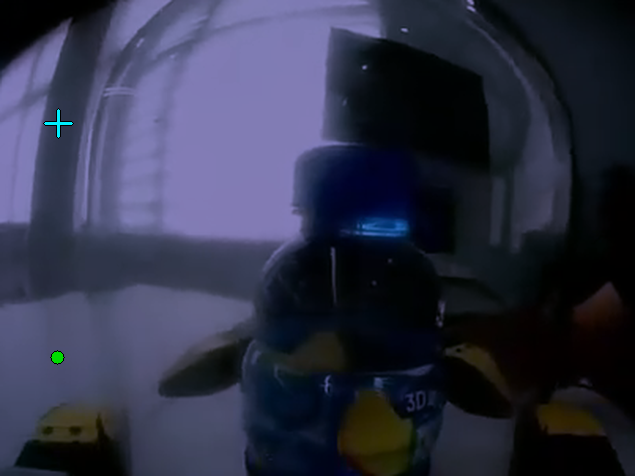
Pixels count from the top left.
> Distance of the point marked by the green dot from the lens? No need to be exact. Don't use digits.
thirty-nine centimetres
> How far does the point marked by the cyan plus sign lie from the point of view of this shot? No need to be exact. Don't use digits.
one hundred seventy-seven centimetres
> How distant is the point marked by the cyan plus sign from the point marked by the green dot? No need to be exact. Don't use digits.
two hundred twenty-five centimetres
